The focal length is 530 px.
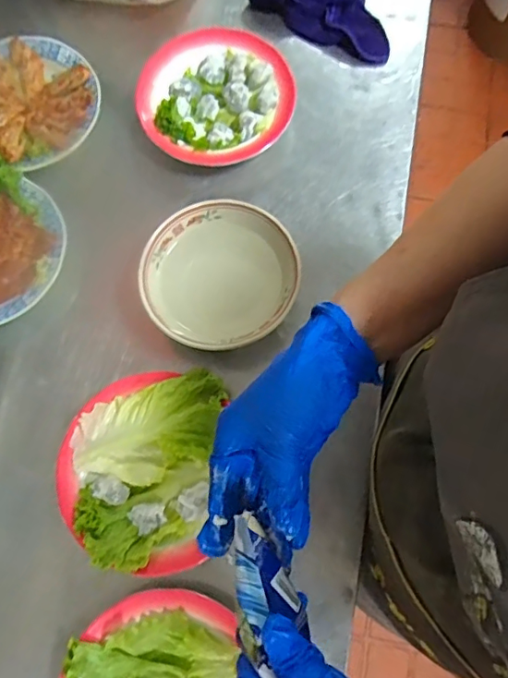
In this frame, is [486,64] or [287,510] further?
[486,64]

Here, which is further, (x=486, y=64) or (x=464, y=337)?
(x=486, y=64)

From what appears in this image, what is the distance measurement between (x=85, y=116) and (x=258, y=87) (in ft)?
0.600

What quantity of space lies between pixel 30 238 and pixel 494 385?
452mm

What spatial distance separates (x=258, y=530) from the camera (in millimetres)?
318

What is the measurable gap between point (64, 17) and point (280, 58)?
289mm

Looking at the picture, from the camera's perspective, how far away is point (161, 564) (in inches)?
17.24

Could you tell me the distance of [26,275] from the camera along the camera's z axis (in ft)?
1.682

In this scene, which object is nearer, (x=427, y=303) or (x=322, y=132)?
(x=427, y=303)

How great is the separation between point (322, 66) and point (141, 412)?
0.434 metres

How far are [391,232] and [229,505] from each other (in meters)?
0.340

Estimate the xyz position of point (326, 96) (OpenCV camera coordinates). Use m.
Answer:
(0.080, -0.268, 0.587)

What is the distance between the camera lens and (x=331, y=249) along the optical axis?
55.3 centimetres

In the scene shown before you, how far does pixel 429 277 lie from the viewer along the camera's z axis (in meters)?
0.324

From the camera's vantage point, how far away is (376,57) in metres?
0.600

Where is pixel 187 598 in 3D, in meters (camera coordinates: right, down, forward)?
(-0.054, 0.210, 0.430)

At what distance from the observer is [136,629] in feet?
1.397

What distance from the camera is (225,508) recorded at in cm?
33.8

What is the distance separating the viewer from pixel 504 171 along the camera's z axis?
1.042ft

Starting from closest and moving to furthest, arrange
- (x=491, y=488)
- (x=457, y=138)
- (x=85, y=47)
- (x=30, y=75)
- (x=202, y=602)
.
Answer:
(x=491, y=488) < (x=202, y=602) < (x=30, y=75) < (x=85, y=47) < (x=457, y=138)

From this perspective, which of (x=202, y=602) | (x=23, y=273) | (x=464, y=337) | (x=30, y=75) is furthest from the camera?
(x=30, y=75)

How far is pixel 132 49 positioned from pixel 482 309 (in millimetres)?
606

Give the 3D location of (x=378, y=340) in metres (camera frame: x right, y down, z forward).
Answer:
(0.077, 0.001, 0.328)
